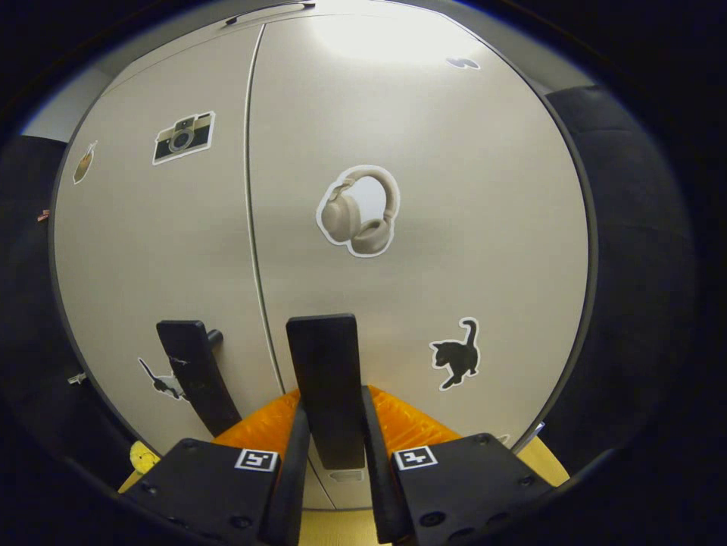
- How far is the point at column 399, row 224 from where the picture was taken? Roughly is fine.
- Approximately 13 centimeters.
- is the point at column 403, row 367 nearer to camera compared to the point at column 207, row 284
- No.
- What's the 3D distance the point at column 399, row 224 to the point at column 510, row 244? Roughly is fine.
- Approximately 8 centimeters.
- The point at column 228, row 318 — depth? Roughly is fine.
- Approximately 13 centimeters.
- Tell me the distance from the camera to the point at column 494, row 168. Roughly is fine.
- Approximately 13 centimeters.
